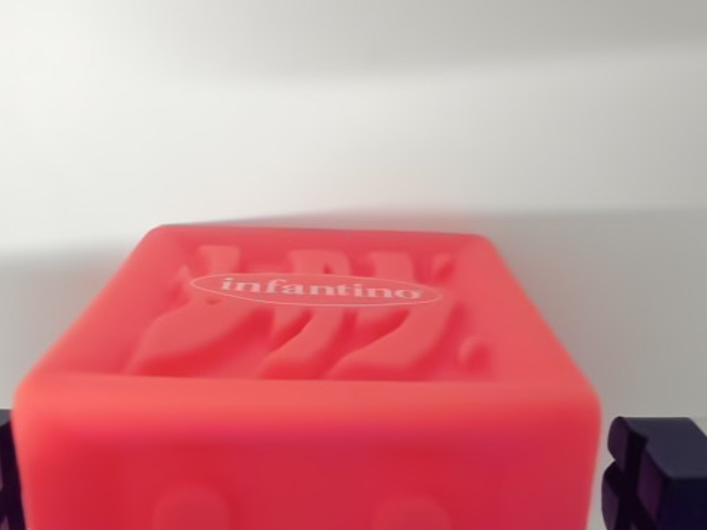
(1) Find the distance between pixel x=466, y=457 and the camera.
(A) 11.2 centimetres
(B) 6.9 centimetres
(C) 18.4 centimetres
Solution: B
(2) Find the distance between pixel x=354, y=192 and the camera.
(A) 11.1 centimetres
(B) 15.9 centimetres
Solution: A
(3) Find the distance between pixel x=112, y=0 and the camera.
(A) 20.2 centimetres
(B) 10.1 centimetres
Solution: B
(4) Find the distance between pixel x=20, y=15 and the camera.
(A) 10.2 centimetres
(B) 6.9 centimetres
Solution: A
